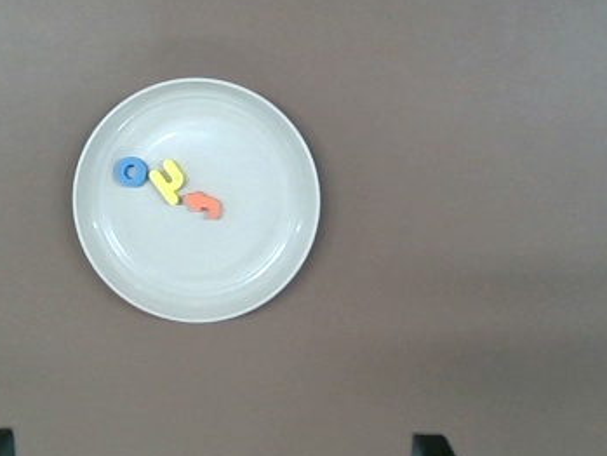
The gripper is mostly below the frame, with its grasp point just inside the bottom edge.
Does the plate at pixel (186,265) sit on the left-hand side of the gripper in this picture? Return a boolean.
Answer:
True
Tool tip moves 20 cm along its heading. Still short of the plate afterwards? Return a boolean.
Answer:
True
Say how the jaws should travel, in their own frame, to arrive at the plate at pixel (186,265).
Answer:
5.0 cm to the left; 4.0 cm down; 40.3 cm forward
